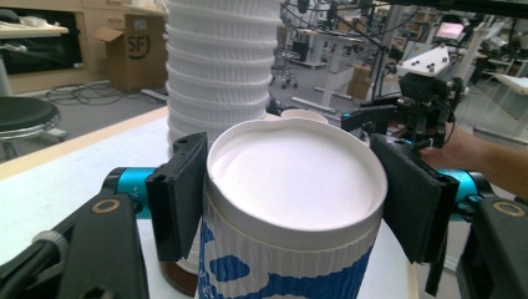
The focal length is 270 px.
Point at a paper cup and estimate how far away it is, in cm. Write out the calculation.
Position in the image: (295, 183)
Endpoints: (204, 205), (381, 214)
Size in the image = √((381 − 204)² + (214 − 205)²) = 177 px
Actual size ≈ 5.5 cm
Distance = focal length × actual size ÷ size in the image = 270 × 5.5 ÷ 177 = 8.4 cm
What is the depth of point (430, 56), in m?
0.348
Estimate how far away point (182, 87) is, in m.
0.183
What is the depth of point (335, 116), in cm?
275.4
